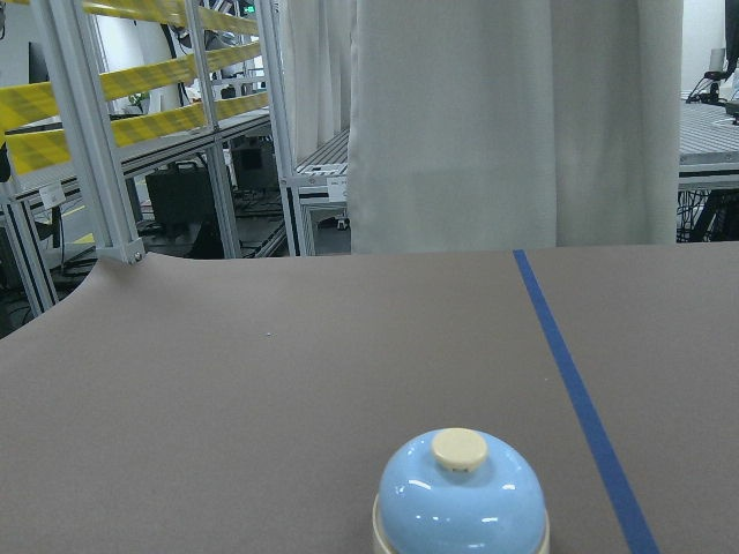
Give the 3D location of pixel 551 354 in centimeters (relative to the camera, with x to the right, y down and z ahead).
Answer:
(11.6, 4.8, 34.1)

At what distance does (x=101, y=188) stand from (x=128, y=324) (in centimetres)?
14.9

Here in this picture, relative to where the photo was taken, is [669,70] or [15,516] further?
[669,70]

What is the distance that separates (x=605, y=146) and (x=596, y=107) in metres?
0.073

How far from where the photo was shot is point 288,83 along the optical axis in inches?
46.32

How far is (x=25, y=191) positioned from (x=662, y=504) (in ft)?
4.723

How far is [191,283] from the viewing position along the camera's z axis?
518 mm

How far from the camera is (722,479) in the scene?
0.751 ft

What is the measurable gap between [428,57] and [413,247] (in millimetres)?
361

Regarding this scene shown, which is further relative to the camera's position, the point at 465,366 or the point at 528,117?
the point at 528,117

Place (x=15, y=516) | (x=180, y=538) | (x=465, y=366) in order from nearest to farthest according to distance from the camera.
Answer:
1. (x=180, y=538)
2. (x=15, y=516)
3. (x=465, y=366)

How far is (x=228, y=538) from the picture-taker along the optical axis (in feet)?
0.743

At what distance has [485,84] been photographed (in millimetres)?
965

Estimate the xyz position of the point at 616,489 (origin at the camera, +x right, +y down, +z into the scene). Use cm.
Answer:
(10.6, 9.1, 23.1)

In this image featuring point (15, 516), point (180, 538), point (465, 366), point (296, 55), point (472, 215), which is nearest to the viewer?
point (180, 538)

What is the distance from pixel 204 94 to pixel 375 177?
137.9 centimetres

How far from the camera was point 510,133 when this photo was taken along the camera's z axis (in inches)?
38.53

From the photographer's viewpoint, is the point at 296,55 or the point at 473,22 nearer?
the point at 473,22

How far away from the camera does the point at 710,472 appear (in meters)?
0.233

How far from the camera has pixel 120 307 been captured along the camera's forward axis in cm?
47.8

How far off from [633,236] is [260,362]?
34.93 inches

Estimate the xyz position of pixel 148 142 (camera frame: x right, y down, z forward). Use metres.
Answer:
(-0.735, -0.455, 1.782)

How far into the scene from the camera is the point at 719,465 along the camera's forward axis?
0.776 ft
